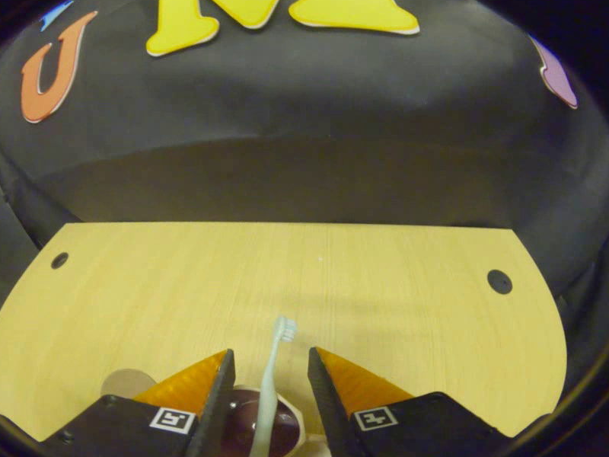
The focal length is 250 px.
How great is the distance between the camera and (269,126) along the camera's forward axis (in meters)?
0.287

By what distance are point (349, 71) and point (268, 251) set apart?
0.302 metres

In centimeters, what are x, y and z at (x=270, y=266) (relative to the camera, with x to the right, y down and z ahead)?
(-4.6, 5.9, 33.0)

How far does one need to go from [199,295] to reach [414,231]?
35.5 cm

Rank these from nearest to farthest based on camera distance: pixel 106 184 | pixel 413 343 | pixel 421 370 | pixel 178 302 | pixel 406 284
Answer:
pixel 421 370 → pixel 413 343 → pixel 178 302 → pixel 406 284 → pixel 106 184

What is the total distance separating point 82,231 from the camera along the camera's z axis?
1.292 ft

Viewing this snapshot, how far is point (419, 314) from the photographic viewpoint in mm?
261

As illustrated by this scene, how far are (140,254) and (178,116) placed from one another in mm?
261

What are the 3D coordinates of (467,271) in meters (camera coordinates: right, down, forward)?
(0.258, 0.068, 0.313)

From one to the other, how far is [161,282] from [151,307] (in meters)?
0.047

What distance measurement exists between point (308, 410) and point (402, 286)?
208 mm

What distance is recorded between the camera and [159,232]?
1.275 feet

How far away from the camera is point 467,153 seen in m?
0.281

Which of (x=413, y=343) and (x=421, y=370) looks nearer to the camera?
(x=421, y=370)

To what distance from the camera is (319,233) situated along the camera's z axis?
0.389 meters

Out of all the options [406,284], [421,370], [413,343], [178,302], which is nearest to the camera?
[421,370]

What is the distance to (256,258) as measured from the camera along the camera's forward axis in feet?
1.124

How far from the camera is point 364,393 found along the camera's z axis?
81mm

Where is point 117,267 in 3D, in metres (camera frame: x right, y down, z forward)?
(-0.307, 0.069, 0.312)

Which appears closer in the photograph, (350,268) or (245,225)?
(350,268)

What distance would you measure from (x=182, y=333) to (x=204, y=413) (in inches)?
8.33

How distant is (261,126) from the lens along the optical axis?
0.286m

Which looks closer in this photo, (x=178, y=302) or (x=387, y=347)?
(x=387, y=347)
